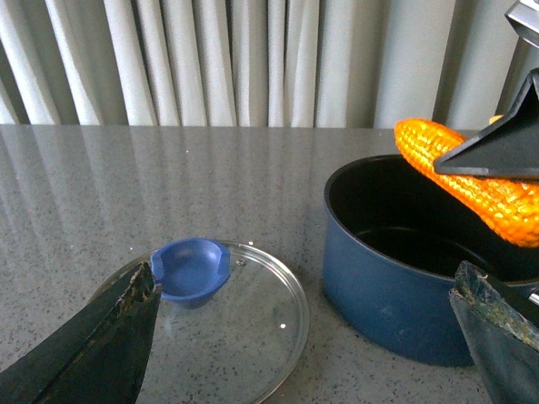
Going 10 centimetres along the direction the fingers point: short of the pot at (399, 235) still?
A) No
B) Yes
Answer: B
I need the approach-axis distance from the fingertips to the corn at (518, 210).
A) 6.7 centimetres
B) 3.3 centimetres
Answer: A
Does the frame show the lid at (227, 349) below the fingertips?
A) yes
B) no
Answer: A
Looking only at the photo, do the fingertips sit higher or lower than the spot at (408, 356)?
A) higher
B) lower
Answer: A
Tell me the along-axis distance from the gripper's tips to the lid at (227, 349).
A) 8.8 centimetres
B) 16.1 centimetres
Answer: A
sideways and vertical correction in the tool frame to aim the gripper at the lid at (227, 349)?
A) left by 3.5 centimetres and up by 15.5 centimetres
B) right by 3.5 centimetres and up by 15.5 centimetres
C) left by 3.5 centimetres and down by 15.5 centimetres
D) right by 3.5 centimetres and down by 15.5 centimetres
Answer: C
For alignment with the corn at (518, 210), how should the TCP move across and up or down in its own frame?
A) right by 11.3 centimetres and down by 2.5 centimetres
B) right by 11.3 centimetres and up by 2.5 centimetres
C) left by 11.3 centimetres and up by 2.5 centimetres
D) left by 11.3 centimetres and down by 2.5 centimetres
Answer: A
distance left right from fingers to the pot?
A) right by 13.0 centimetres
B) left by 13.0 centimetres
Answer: A
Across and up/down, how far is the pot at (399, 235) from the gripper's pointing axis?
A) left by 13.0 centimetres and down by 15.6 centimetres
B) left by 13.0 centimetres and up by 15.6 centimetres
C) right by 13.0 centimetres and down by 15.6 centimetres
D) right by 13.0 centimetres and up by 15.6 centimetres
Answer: C
